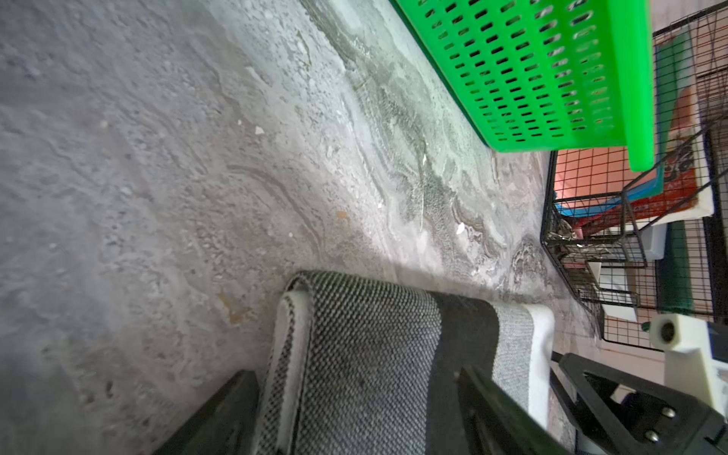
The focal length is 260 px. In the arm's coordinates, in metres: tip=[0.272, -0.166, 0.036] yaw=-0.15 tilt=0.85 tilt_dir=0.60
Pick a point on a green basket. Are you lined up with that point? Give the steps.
Green basket: at (544, 67)
Where the gripper would land, going straight down: (357, 376)
Error right in the picture ~ 0.104 m
Error up in the picture ~ 0.139 m
Picture right, in the arm's axes = (cos(yaw), sin(yaw)) = (cos(-0.15), sin(-0.15)) = (0.989, -0.149)
Picture up, in the arm's axes = (-sin(yaw), cos(yaw)) = (0.149, 0.989)
Move = error right * picture right + error up * picture up = 0.104 * (0.989, -0.149) + 0.139 * (0.149, 0.989) = (0.124, 0.122) m
Target = tip + move = (0.272, -0.166) + (0.124, 0.122) = (0.396, -0.044) m
Distance to move = sqrt(0.124**2 + 0.122**2) = 0.174 m
Lined up (within 0.02 m)? 0.174 >= 0.02, so no
